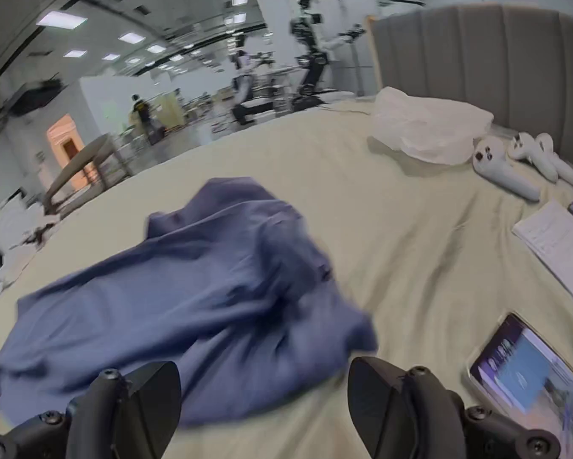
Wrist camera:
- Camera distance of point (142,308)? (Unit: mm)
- Roughly 228 millimetres
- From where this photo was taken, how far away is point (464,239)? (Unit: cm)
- Roughly 20.7 centimetres
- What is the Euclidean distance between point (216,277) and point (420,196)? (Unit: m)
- Roughly 0.266 metres
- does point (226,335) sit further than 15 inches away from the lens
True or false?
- False
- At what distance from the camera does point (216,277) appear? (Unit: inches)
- Roughly 9.5 inches
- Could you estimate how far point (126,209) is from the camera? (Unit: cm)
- Roughly 53.8 centimetres
